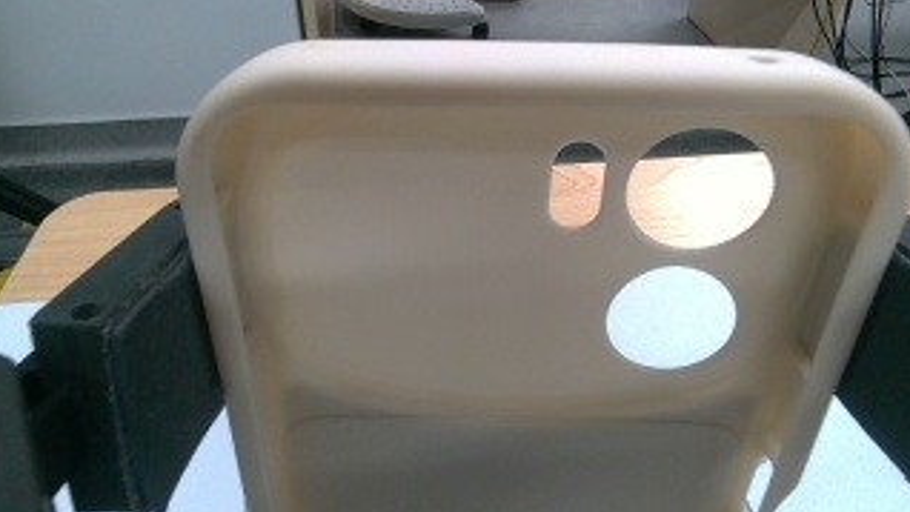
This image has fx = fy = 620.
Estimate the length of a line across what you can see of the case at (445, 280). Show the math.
True span ~ 8.2 cm
Edges: (201, 280), (877, 280)
Apparent span = 877 - 201 = 676 px
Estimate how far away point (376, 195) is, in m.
0.08
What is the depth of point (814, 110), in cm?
6.7
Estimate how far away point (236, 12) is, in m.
1.25
